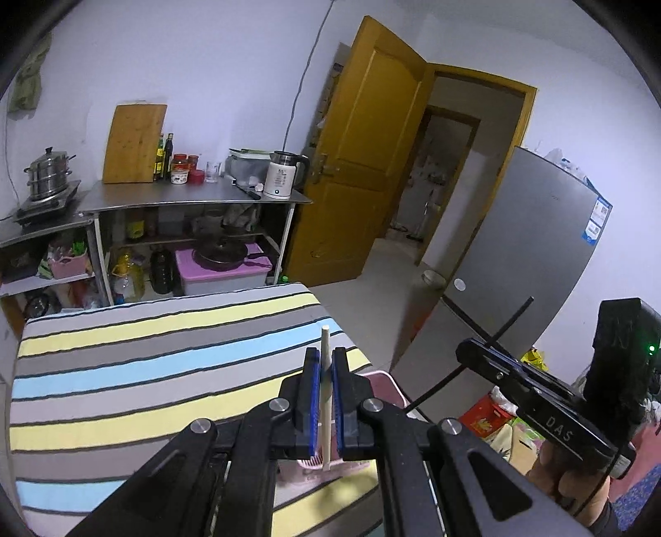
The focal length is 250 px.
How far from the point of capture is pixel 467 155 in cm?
224.6

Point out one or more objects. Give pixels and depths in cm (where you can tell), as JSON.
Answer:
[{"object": "orange door", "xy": [372, 165], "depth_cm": 157.6}, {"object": "pink divided utensil holder", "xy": [386, 378], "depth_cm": 32.9}, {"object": "striped table", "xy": [123, 371], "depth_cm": 31.8}, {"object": "table stand steel shelves", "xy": [186, 206]}, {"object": "pale wooden chopstick", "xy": [324, 351]}, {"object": "grey refrigerator", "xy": [516, 289], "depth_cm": 82.2}]

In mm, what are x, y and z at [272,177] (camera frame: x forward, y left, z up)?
(1161, 276, 550)

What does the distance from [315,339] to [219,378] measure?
22.5 cm

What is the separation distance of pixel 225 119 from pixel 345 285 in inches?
61.55

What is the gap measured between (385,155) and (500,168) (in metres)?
1.49

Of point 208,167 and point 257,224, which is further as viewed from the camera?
point 257,224

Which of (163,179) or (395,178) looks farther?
(395,178)

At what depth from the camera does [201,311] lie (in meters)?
0.50

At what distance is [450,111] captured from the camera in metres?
2.18

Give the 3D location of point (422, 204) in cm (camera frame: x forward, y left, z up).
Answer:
(365.8, -149.0, 131.9)

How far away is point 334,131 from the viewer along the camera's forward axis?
124.6 cm

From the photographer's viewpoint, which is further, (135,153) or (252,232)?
(252,232)

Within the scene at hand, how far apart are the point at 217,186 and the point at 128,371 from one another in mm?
1124

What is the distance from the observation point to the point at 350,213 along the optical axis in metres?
1.76

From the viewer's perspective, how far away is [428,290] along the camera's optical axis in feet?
8.42

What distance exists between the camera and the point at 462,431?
62mm

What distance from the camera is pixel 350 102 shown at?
3.816 feet
